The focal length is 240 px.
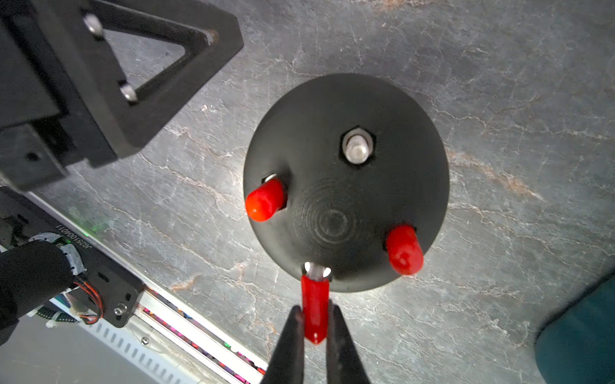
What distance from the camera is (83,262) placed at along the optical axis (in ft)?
0.92

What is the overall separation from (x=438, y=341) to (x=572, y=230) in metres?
0.15

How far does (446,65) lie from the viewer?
17.5 cm

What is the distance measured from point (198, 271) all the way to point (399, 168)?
24.9 centimetres

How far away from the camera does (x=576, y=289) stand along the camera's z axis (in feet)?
0.66

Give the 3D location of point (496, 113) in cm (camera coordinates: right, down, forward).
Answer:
(14.4, -5.6, 17.7)

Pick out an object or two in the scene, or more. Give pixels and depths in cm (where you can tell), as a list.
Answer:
- silver screw (316,269)
- black dome (346,184): 9.4 cm

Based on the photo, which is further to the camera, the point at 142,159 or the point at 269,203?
the point at 142,159

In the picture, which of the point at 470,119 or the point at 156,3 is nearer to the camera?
the point at 156,3

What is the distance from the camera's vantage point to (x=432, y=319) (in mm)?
232

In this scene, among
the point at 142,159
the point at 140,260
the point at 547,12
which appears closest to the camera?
the point at 547,12

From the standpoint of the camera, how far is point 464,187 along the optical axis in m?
0.20

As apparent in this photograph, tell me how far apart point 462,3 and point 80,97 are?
0.741 ft

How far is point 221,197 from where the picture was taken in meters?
0.24

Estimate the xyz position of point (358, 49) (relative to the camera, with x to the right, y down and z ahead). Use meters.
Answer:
(0.040, -0.104, 0.183)

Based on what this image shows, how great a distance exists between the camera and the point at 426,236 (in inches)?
4.16

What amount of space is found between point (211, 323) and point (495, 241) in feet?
0.99

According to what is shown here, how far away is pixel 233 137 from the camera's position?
0.22 m
